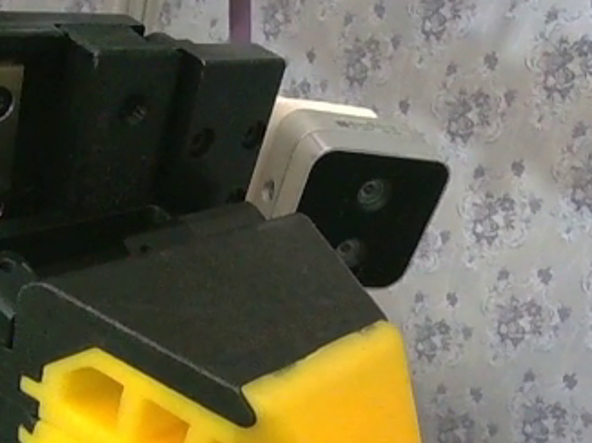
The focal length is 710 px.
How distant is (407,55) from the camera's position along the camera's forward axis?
627 mm

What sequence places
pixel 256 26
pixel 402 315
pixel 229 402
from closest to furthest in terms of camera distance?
pixel 229 402
pixel 402 315
pixel 256 26

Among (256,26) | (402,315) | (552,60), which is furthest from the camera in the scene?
(256,26)

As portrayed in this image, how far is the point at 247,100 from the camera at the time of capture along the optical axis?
140mm

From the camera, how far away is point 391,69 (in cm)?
64.0

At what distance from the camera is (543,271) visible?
574 millimetres

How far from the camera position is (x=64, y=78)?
0.388 feet

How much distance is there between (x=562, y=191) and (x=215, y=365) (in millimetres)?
511

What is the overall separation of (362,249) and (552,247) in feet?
1.36

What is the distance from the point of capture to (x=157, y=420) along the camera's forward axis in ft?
0.34

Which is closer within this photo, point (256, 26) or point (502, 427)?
point (502, 427)

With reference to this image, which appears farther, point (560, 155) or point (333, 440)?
point (560, 155)

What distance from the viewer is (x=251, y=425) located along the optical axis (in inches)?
3.65

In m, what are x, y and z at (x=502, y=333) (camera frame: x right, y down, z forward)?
(0.172, 0.094, 0.604)

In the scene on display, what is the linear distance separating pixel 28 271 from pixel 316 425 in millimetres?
52

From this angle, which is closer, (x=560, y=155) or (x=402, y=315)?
(x=560, y=155)

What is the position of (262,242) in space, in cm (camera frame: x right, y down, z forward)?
(-0.6, 0.4, 12.6)

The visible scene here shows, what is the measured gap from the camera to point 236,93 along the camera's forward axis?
13.7cm

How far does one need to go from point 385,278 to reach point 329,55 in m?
0.51

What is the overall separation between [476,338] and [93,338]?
56.2cm

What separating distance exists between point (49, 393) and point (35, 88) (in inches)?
1.98

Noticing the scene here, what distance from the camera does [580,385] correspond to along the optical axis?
0.57 meters

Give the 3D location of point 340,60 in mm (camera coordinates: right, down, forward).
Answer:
(40, -149, 674)
